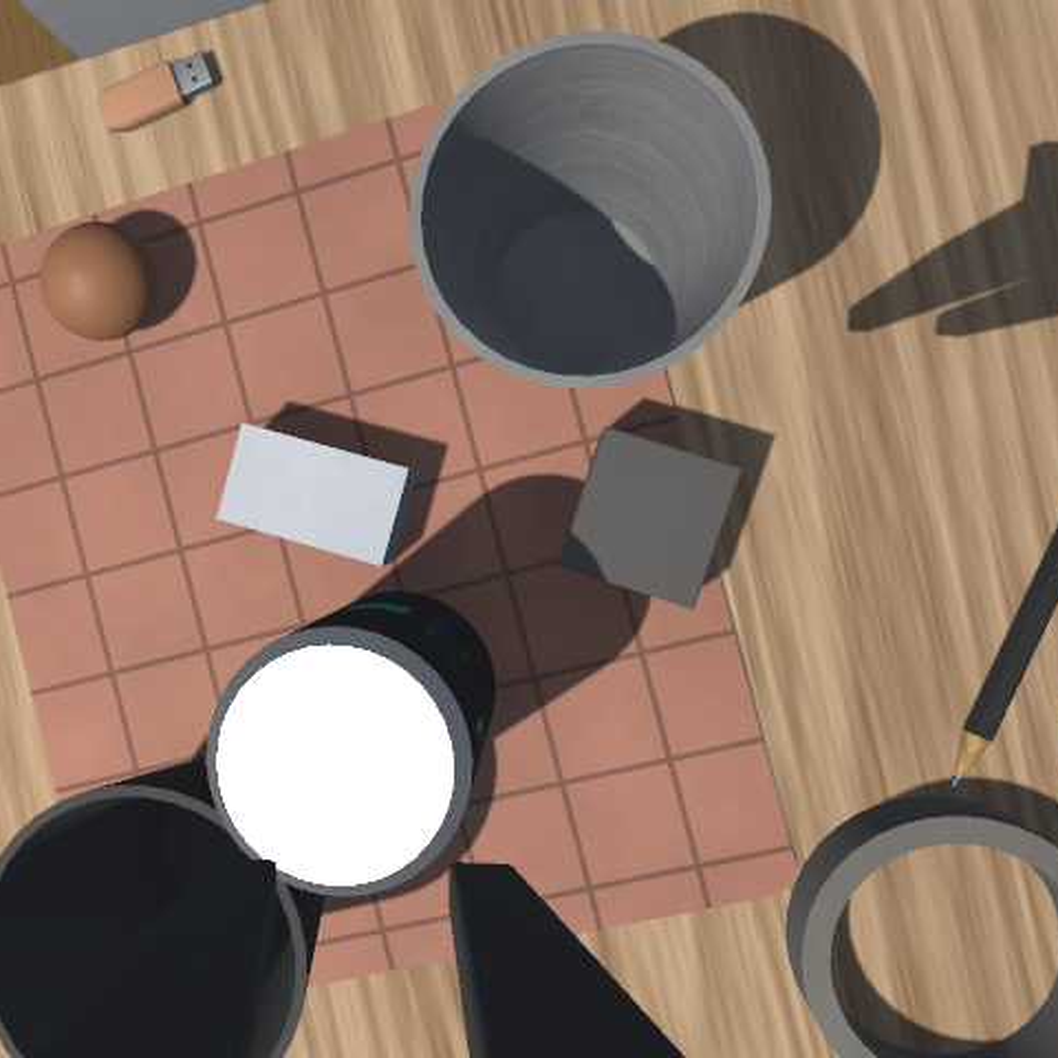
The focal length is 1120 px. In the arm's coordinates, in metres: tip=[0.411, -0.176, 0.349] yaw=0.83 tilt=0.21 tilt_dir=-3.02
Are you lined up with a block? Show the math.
Block: at (649, 516)
Spot straight below the gripper: (492, 623)
Gap right in the picture: about 0.048 m
Gap up in the picture: about 0.037 m
Picture right, in the arm's axes = (cos(yaw), sin(yaw)) = (cos(0.83), sin(0.83)) = (0.675, 0.738)
Picture up, in the arm's axes = (-sin(yaw), cos(yaw)) = (-0.738, 0.675)
Move = gap right * picture right + gap up * picture up = 0.048 * (0.675, 0.738) + 0.037 * (-0.738, 0.675) = (0.005, 0.060) m
Target = tip + move = (0.411, -0.176) + (0.005, 0.060) = (0.416, -0.116) m
Distance to move = sqrt(0.005^2 + 0.060^2) = 0.060 m
Lined up (within 0.02 m)? 0.060 >= 0.02, so no
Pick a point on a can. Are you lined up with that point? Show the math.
Can: at (353, 743)
Spot straight below the gripper: (492, 623)
Gap right in the picture: about -0.027 m
Gap up in the picture: about -0.016 m
Picture right, in the arm's axes = (cos(yaw), sin(yaw)) = (cos(0.83), sin(0.83)) = (0.675, 0.738)
Picture up, in the arm's axes = (-sin(yaw), cos(yaw)) = (-0.738, 0.675)
Move = gap right * picture right + gap up * picture up = -0.027 * (0.675, 0.738) + (-0.016) * (-0.738, 0.675) = (-0.006, -0.031) m
Target = tip + move = (0.411, -0.176) + (-0.006, -0.031) = (0.405, -0.207) m
Distance to move = sqrt((-0.006)^2 + (-0.031)^2) = 0.032 m
Lined up (within 0.02 m)? 0.032 >= 0.02, so no
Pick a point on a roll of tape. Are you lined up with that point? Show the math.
Roll of tape: at (937, 818)
Spot straight below the gripper: (492, 623)
Gap right in the picture: about 0.136 m
Gap up in the picture: about -0.053 m
Picture right, in the arm's axes = (cos(yaw), sin(yaw)) = (cos(0.83), sin(0.83)) = (0.675, 0.738)
Picture up, in the arm's axes = (-sin(yaw), cos(yaw)) = (-0.738, 0.675)
Move = gap right * picture right + gap up * picture up = 0.136 * (0.675, 0.738) + (-0.053) * (-0.738, 0.675) = (0.131, 0.065) m
Target = tip + move = (0.411, -0.176) + (0.131, 0.065) = (0.542, -0.111) m
Distance to move = sqrt(0.131^2 + 0.065^2) = 0.146 m
Lined up (within 0.02 m)? 0.146 >= 0.02, so no
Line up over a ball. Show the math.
Ball: at (100, 281)
Spot straight below the gripper: (492, 623)
Gap right in the picture: about -0.127 m
Gap up in the picture: about 0.112 m
Picture right, in the arm's axes = (cos(yaw), sin(yaw)) = (cos(0.83), sin(0.83)) = (0.675, 0.738)
Picture up, in the arm's axes = (-sin(yaw), cos(yaw)) = (-0.738, 0.675)
Move = gap right * picture right + gap up * picture up = -0.127 * (0.675, 0.738) + 0.112 * (-0.738, 0.675) = (-0.168, -0.018) m
Target = tip + move = (0.411, -0.176) + (-0.168, -0.018) = (0.243, -0.194) m
Distance to move = sqrt((-0.168)^2 + (-0.018)^2) = 0.169 m
Lined up to begin with (within 0.02 m)? 0.169 >= 0.02, so no
